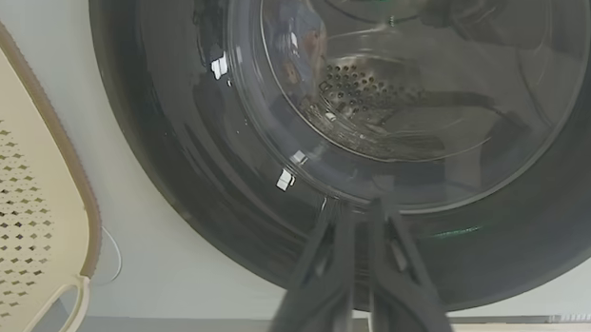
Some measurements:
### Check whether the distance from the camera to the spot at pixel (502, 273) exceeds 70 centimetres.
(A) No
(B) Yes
(A)

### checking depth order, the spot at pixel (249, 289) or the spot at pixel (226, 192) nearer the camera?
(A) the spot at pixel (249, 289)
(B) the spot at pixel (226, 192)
(B)

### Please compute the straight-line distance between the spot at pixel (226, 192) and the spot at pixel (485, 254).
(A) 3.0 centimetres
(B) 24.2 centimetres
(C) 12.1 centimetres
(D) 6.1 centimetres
(B)

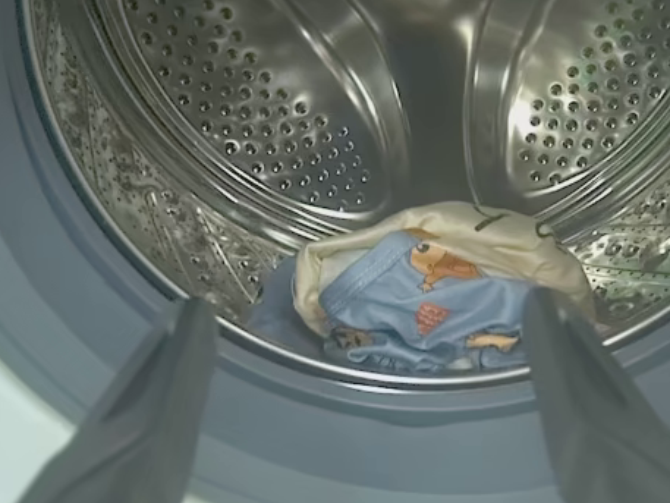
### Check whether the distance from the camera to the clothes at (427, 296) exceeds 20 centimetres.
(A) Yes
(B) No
(A)

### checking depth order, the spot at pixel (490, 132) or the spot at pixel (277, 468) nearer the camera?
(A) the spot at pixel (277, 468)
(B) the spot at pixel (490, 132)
(A)

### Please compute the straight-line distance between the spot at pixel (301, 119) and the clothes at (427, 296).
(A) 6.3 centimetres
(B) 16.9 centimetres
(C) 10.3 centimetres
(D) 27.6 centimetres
(D)

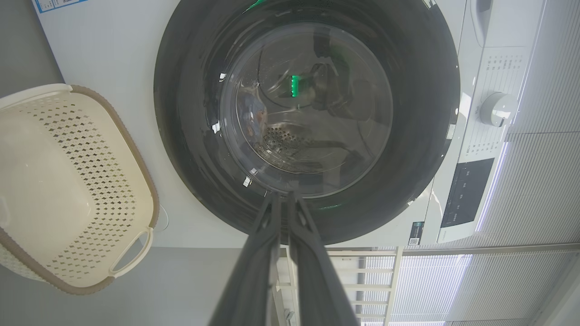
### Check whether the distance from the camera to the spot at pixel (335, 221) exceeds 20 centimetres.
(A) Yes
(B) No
(A)

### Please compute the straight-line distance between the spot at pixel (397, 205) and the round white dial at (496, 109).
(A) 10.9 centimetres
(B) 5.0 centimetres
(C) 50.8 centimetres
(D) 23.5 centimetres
(D)

